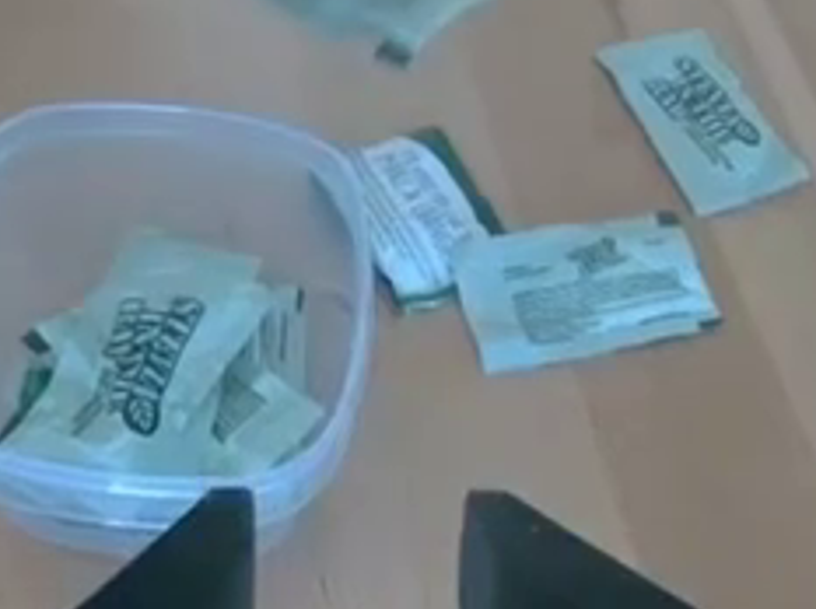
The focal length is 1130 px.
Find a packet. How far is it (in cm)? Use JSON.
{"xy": [576, 292], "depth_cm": 27.4}
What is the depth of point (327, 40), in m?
0.320
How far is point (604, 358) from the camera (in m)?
0.268
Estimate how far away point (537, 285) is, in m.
0.275
